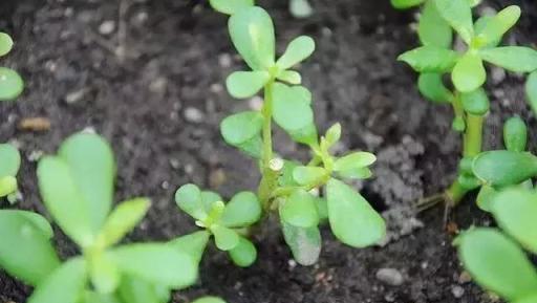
The physical length of the oval green leaf seen at (352,216) comes to roughly 1.9 cm.
The longest measurement of the green leaf seen at (91,173) is around 2.1 cm.
For the green leaf seen at (91,173), the width is 0.9 cm.
